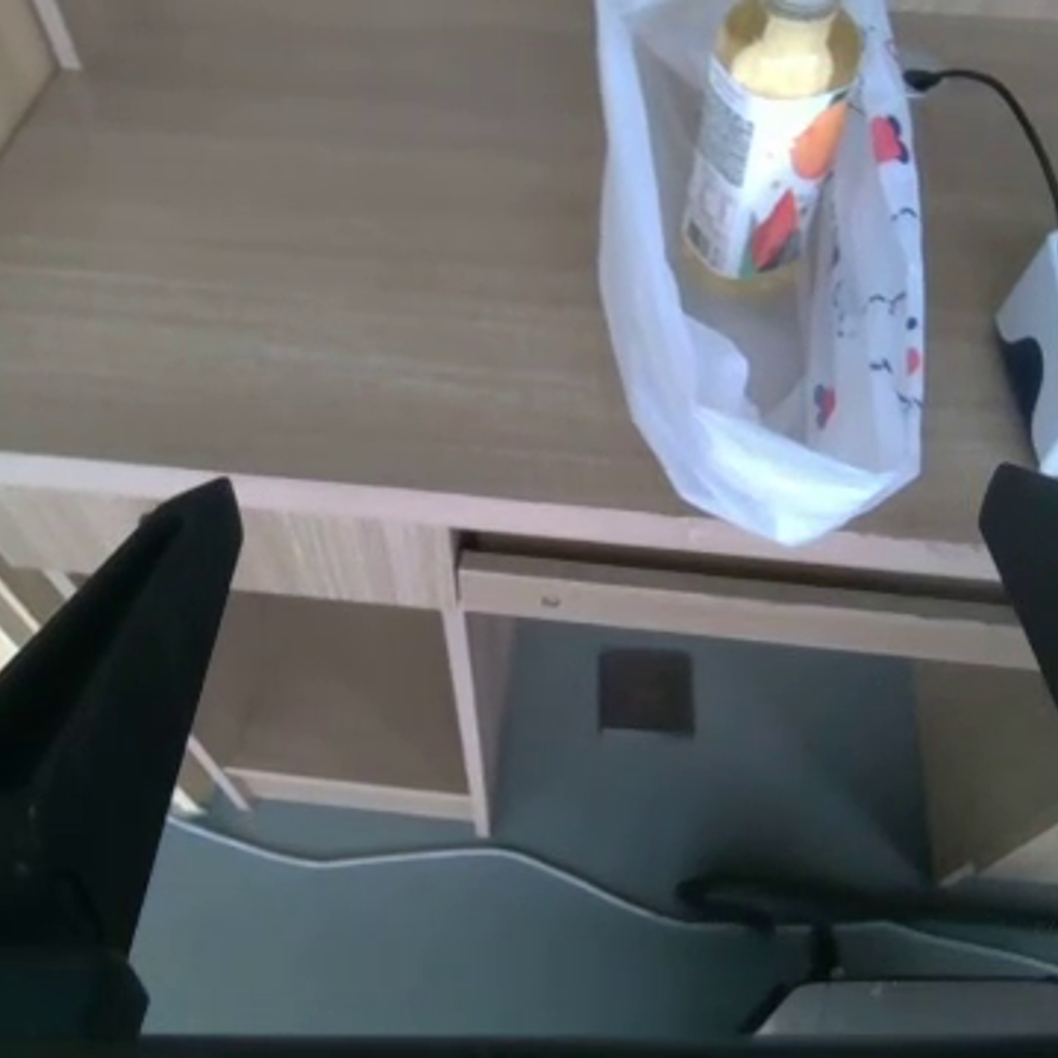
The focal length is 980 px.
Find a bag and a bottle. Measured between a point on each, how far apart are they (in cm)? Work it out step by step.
Bag: pixel (774, 383), depth ≈ 50.7 cm
Bottle: pixel (789, 45), depth ≈ 43.5 cm
Offset across the image ≈ 14.1 cm
Depth offset = 50.7 − 43.5 = 7.2 cm
Distance = √(offset across the image² + depth offset²) = √(14.1² + 7.2²) = 15.8 cm
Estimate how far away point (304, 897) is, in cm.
105.7
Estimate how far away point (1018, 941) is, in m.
1.03
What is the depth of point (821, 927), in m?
1.03
